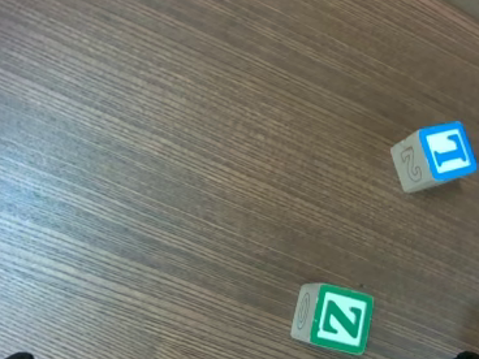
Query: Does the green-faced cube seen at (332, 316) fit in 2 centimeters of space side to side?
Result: no
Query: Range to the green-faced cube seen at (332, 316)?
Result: It's about 20.8 centimeters away.
